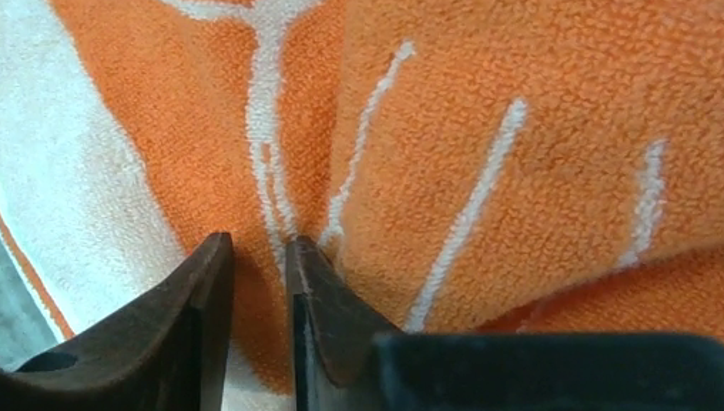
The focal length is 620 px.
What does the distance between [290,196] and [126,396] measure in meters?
0.087

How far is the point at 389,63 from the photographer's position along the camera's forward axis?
130 mm

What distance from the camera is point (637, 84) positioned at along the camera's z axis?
0.375 feet

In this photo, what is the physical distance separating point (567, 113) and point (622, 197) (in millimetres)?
18

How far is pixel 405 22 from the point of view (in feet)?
0.419

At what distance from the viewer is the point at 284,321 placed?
0.489 ft

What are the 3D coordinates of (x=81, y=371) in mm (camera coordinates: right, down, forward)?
(-31, 19, 66)

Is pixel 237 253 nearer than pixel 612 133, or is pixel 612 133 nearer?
pixel 612 133

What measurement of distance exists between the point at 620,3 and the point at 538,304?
59mm

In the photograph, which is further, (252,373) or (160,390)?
(252,373)

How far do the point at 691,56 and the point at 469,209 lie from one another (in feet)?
0.152

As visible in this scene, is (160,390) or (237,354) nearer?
(160,390)

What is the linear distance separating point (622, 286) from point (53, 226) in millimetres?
151

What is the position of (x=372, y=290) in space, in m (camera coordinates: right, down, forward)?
(0.002, 0.018, 0.137)

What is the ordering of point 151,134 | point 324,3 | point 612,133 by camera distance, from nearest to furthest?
point 612,133, point 324,3, point 151,134

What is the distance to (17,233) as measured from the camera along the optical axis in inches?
7.18

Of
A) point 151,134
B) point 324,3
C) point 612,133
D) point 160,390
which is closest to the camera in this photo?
point 160,390

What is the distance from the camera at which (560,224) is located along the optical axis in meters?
0.122

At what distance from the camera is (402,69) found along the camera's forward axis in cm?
12.9

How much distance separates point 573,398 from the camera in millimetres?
34

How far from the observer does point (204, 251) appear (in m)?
0.128

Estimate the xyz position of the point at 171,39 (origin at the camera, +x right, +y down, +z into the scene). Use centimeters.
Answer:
(-4.9, -4.3, 15.2)

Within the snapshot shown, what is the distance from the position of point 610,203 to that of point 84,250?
13.8cm
